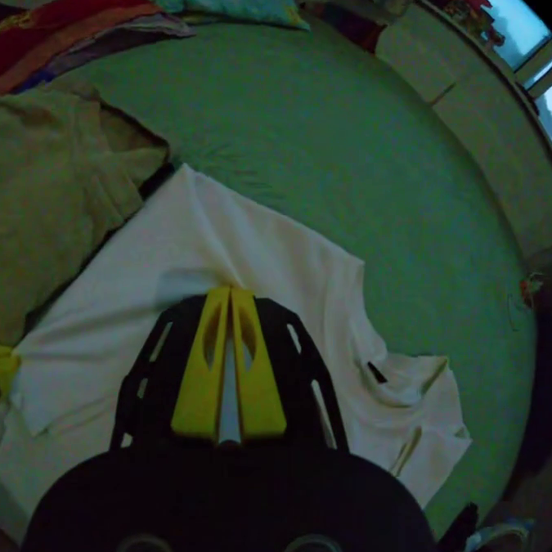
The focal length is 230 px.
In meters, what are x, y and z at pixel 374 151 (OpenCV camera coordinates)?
(0.220, -0.268, 0.450)

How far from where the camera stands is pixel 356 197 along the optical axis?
0.363 m

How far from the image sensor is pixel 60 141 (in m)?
0.150

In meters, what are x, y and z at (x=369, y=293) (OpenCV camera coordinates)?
(0.129, 0.021, 0.308)

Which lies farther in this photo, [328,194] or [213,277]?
[328,194]

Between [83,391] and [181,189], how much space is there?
9.44 inches

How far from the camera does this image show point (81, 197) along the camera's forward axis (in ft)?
0.513

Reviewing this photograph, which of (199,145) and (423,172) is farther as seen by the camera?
(423,172)

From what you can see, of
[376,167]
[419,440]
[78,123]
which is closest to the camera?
[78,123]

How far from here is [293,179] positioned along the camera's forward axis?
1.058ft

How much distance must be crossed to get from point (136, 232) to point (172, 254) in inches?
1.89

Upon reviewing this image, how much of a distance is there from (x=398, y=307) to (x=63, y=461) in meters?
0.462

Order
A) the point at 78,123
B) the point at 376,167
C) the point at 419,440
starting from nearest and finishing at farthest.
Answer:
1. the point at 78,123
2. the point at 419,440
3. the point at 376,167

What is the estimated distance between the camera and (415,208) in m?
0.437

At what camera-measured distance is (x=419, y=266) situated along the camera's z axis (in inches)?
14.87

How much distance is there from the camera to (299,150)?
1.158ft

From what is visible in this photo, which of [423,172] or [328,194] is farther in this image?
[423,172]

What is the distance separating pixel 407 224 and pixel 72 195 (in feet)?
1.631

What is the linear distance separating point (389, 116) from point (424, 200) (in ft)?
1.107

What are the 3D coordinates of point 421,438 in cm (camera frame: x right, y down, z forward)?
(24.8, 24.6, 27.8)

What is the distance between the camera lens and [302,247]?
11.25 inches

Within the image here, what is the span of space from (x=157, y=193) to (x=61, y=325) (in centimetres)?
17.7

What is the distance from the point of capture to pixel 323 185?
343mm
